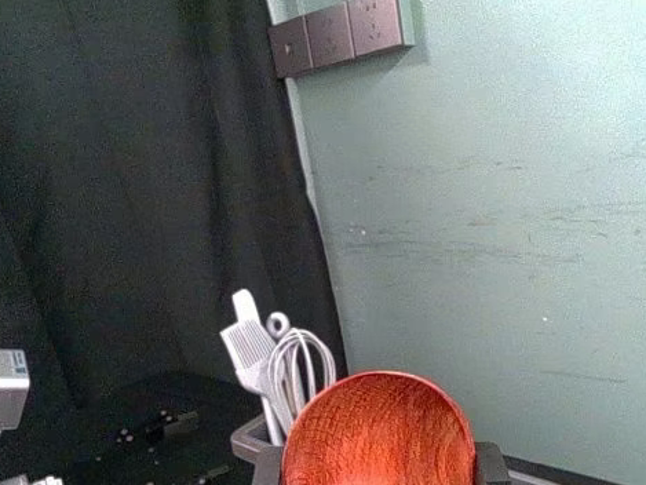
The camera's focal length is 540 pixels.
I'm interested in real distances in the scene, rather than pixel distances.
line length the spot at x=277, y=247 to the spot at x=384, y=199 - 22.3 cm.
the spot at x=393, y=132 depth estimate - 89.7 cm.
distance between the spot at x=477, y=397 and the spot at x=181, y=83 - 73.3 cm.
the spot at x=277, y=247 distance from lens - 102.1 cm.
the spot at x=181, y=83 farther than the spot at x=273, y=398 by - 52.9 cm.
